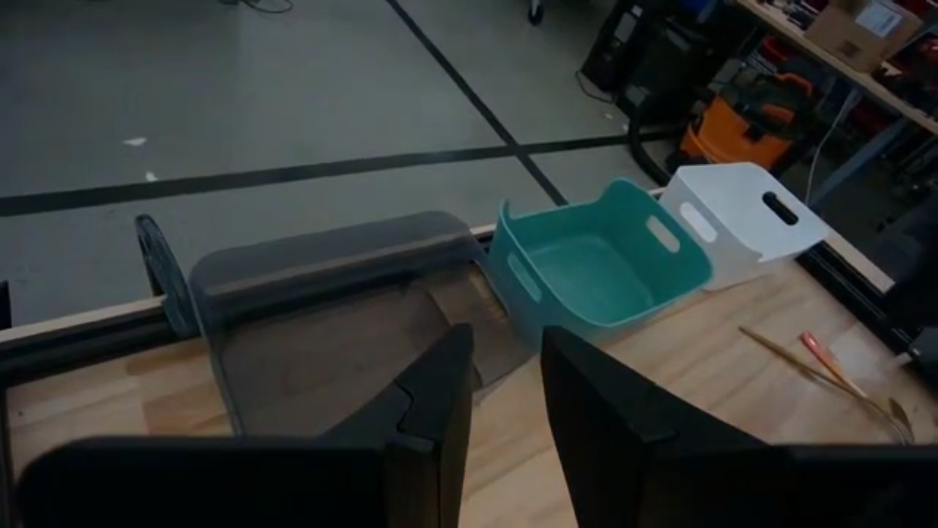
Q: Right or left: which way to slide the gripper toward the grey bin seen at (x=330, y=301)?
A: Left, as far as I can tell.
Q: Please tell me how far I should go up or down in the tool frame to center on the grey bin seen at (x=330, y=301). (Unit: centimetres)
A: It's 9.7 centimetres down.
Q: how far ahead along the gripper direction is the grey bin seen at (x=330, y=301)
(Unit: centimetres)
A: Roughly 24.8 centimetres.
